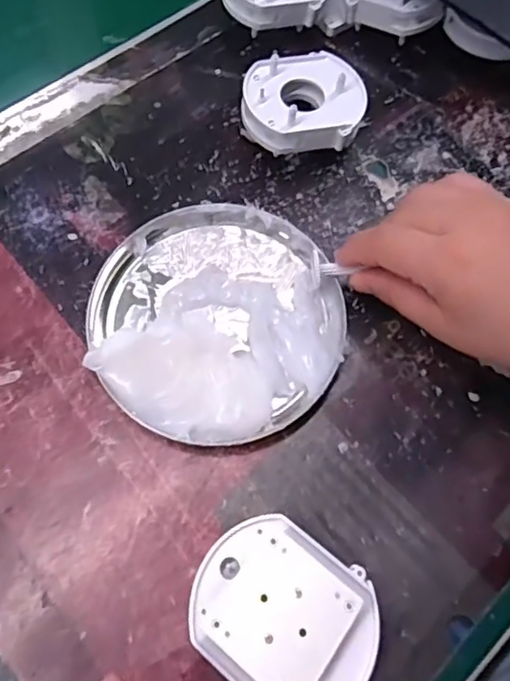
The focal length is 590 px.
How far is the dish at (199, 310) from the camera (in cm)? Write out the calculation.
Edge pixels: (84, 325), (346, 325)
Actual size ≈ 13.4 cm
Size in the image = 346 - 84 = 262 px
Distance = focal length × actual size / size in the image = 590 × 13.4 / 262 = 30.2 cm
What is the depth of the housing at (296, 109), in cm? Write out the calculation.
Edge pixels: (240, 102), (368, 102)
Actual size ≈ 7.6 cm
Size in the image = 368 - 240 = 128 px
Distance = focal length × actual size / size in the image = 590 × 7.6 / 128 = 35.0 cm
